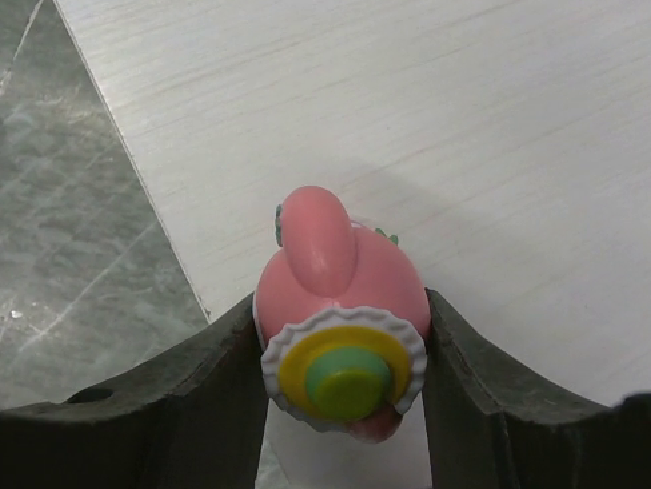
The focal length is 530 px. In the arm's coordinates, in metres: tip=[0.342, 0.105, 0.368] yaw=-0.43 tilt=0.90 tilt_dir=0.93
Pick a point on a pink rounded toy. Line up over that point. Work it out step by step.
Pink rounded toy: at (342, 305)
Where the gripper would land: (346, 301)
Offset right in the image ≈ -0.010 m
Offset up in the image ≈ 0.004 m
Image right, in the arm's axes = (cos(yaw), sin(yaw)) = (cos(-0.43), sin(-0.43)) = (0.909, -0.417)
Image up, in the arm's axes = (-sin(yaw), cos(yaw)) = (0.417, 0.909)
Move = offset right × image right + offset up × image up = -0.010 × (0.909, -0.417) + 0.004 × (0.417, 0.909) = (-0.007, 0.008) m
Goal = tip + move = (0.342, 0.105) + (-0.007, 0.008) = (0.335, 0.113) m
Distance to move = √((-0.007)² + 0.008²) = 0.011 m
Lined up already (within 0.02 m)? 0.011 < 0.02, so yes
